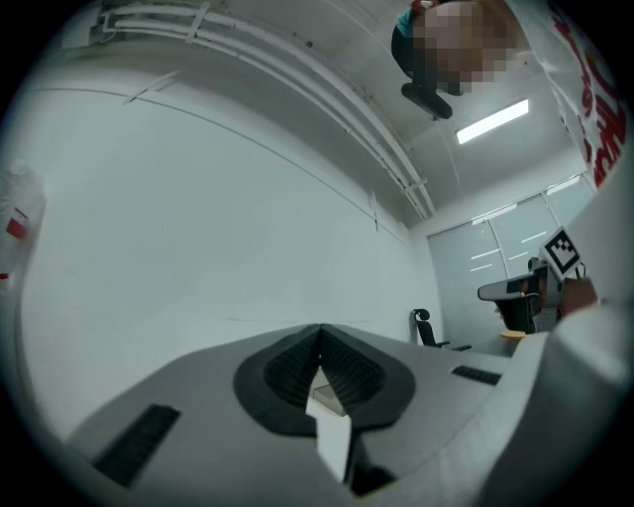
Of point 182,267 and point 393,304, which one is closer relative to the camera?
point 182,267

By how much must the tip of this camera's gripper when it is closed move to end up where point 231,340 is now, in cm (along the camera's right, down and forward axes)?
(-29.8, 24.0, 31.5)

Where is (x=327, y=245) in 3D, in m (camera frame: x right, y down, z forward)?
(0.060, -0.050, 0.881)

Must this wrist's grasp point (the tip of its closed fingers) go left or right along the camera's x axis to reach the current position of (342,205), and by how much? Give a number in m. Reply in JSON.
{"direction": "right", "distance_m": 0.187}

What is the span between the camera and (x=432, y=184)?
212.2 centimetres

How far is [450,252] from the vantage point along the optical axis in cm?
181.0

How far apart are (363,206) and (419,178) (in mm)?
903

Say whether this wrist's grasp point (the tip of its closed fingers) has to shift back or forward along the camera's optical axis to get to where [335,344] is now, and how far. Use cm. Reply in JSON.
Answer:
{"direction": "back", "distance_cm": 2.3}

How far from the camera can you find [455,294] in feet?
5.38

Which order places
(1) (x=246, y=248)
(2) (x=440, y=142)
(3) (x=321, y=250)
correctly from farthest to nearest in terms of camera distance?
1. (2) (x=440, y=142)
2. (3) (x=321, y=250)
3. (1) (x=246, y=248)

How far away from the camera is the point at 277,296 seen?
1.924ft

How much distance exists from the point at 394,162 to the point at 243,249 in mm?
1683

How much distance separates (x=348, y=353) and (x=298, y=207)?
0.81 metres

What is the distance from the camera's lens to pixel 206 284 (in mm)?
432

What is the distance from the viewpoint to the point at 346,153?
1.57 meters

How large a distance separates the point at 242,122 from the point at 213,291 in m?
1.02

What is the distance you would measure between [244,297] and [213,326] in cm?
14.5

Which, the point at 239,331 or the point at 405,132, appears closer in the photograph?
the point at 239,331

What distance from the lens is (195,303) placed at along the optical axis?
15.47 inches

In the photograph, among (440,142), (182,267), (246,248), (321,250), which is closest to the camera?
(182,267)

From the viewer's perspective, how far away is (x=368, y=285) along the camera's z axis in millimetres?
1043

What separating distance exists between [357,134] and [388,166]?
523mm

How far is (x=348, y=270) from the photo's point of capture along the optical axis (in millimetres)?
940

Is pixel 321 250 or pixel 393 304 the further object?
pixel 393 304

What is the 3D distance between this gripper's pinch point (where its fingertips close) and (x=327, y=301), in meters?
0.67

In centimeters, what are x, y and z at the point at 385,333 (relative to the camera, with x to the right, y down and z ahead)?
(54.2, 63.2, 104.4)

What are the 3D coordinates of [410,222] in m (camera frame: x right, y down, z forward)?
(1.616, -0.541, 2.327)
